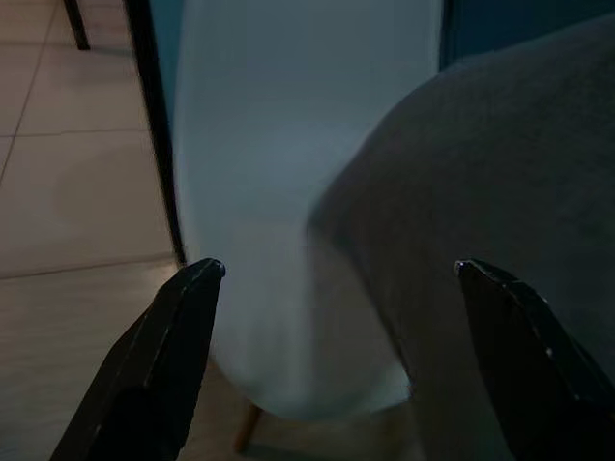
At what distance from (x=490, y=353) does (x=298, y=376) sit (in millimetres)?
290

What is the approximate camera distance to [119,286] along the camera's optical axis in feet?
2.86

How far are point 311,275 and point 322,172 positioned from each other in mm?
152

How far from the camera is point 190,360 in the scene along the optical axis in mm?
85

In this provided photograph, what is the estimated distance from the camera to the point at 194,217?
0.43m

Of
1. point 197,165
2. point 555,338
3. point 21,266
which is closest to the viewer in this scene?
point 555,338

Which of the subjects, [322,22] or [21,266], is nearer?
[322,22]

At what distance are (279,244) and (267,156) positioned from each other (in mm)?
123

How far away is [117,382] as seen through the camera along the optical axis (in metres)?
0.07

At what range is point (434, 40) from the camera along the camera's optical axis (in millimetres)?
528

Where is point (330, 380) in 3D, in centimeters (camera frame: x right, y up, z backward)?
(2.1, -13.9, -36.5)

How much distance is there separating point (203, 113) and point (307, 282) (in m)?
0.23

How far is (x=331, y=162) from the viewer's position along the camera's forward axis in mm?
525

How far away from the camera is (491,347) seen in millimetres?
93

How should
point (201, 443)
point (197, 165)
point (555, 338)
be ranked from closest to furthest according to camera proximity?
point (555, 338), point (197, 165), point (201, 443)

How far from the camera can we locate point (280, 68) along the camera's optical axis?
18.90 inches

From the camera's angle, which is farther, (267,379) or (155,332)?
(267,379)

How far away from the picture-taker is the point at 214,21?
42.8 centimetres

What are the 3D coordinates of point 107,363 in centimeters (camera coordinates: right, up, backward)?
(-3.6, -2.4, -7.2)

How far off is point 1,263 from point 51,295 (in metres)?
0.14

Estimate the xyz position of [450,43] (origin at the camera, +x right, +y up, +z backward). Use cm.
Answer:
(20.0, 26.2, -54.8)

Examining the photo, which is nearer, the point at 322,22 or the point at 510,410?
the point at 510,410

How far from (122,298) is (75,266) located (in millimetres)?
145
